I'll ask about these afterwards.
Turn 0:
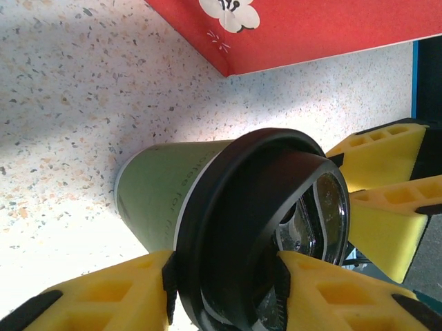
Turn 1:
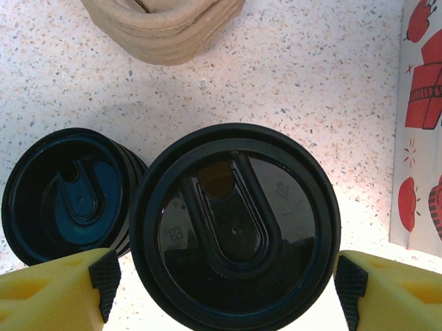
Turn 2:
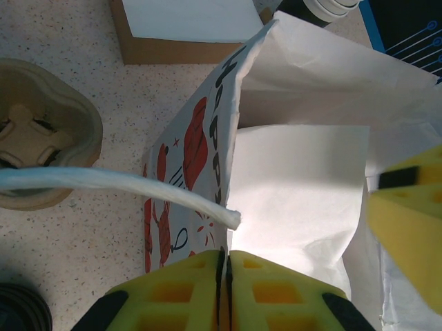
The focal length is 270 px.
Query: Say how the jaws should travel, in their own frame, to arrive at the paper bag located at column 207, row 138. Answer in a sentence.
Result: In gripper coordinates, the offset from the fingertips to the paper bag located at column 207, row 138 is 0.7 centimeters to the left, 3.4 centimeters up and 3.1 centimeters forward.
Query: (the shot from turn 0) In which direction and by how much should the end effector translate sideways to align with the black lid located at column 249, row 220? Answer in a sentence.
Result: Compared with the fingertips, the black lid located at column 249, row 220 sits off to the side by 0.7 centimeters to the right.
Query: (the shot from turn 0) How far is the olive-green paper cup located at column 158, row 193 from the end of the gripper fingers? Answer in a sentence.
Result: From the end effector fingertips to the olive-green paper cup located at column 158, row 193 it is 4.3 centimeters.
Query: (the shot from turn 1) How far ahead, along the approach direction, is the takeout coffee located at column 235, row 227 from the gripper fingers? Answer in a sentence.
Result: Depth-wise, along the approach, the takeout coffee located at column 235, row 227 lies in front of the fingers by 1.7 centimeters.
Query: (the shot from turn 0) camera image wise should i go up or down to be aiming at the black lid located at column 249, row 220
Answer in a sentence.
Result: Per the wrist feed, pointing the jaws at the black lid located at column 249, row 220 needs a move up.
